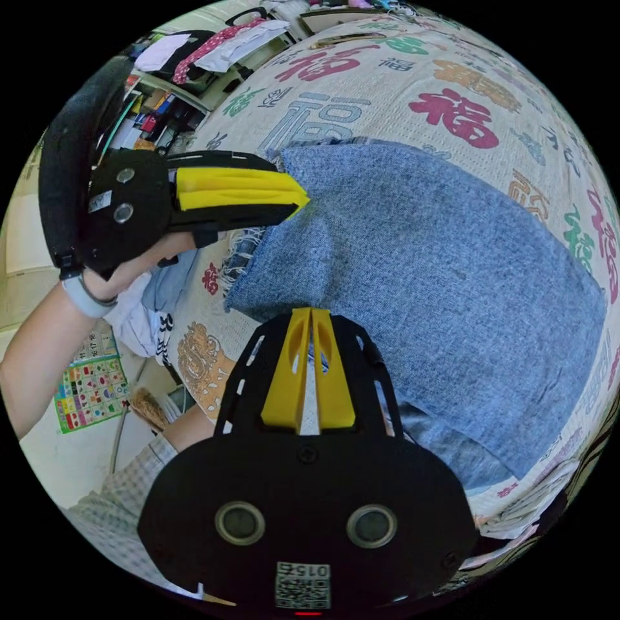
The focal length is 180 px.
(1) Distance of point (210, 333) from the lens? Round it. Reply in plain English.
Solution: Maybe 28 cm.
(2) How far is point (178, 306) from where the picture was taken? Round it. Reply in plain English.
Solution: Depth: 32 cm.
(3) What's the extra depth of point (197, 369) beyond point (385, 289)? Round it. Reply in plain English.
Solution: That's about 17 cm.
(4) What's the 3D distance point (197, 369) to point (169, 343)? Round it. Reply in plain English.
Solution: approx 11 cm
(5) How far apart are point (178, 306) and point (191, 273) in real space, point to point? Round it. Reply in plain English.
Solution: Just about 9 cm.
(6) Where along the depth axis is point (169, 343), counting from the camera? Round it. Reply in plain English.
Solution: Somewhere near 34 cm.
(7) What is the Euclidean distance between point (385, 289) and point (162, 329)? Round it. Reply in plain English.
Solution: Approximately 43 cm.
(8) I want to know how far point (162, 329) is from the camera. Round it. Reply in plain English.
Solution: 32 cm from the camera.
